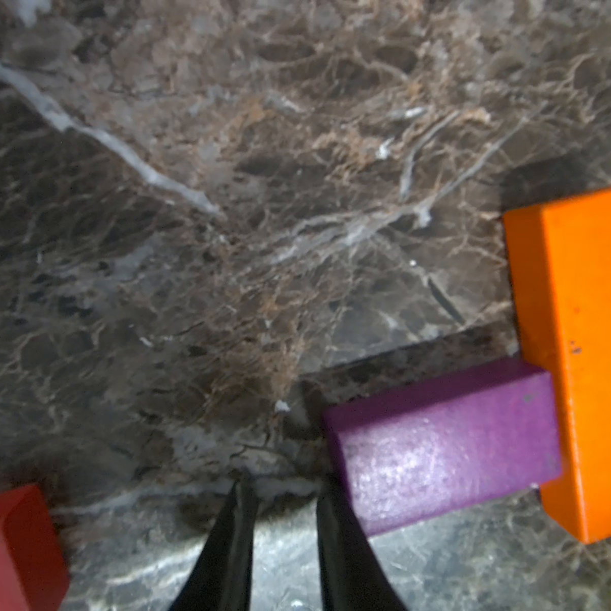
The span of the purple block at (x=449, y=442) along its longest direction is 0.059 m.
Looking through the camera, the purple block at (x=449, y=442) is about 0.087 m away.
